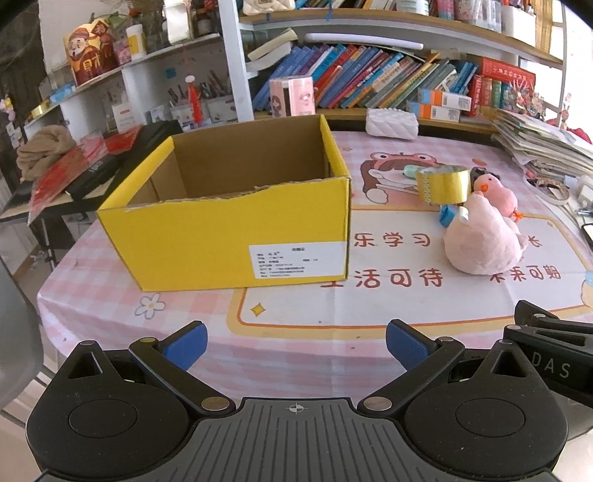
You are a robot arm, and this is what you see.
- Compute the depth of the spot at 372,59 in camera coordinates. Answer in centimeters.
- About 57.0 centimeters.
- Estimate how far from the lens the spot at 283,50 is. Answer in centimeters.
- The camera is 56.1 centimeters from the spot at 283,50.
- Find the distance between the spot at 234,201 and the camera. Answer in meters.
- 0.219 meters from the camera.
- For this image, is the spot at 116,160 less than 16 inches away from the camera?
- no
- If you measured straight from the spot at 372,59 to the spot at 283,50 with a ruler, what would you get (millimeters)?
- Roughly 231 millimeters in a straight line.
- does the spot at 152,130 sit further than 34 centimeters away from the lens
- yes
